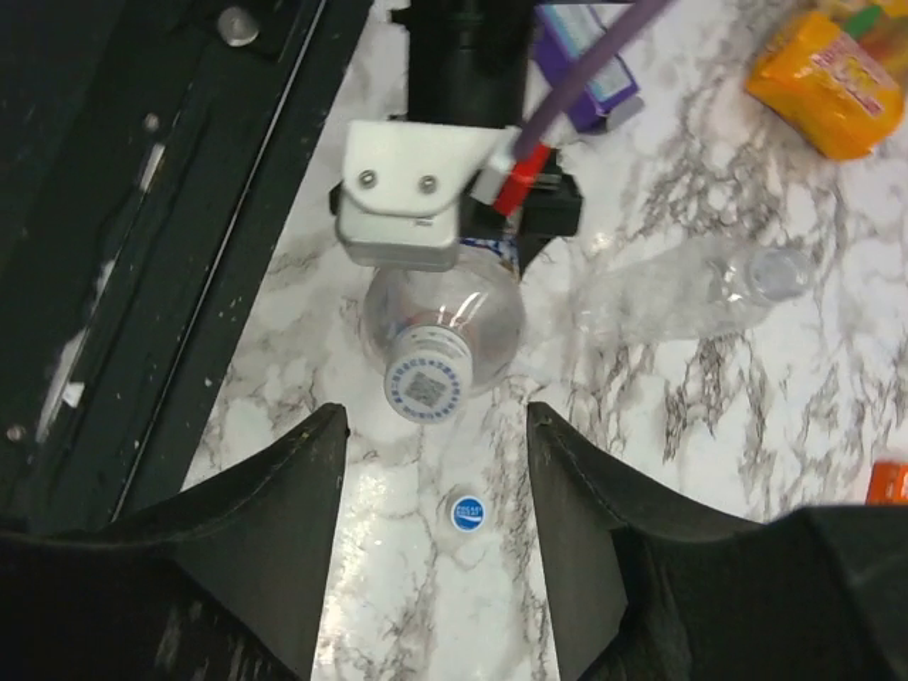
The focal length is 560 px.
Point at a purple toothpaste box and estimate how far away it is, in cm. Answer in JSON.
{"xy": [569, 27], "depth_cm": 46.1}
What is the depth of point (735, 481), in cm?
51.6
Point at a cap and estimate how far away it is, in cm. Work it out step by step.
Position in the image: (430, 368)
Edge pixels: (428, 325), (428, 423)
Span in the image = 423 - 325 = 98 px
Physical span ≈ 3.5 cm
Distance from the camera = focal length × physical span / span in the image = 560 × 3.5 / 98 = 20.0 cm
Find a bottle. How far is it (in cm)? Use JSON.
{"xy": [711, 287], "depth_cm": 32.6}
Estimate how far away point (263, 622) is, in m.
0.09
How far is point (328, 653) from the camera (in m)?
0.42
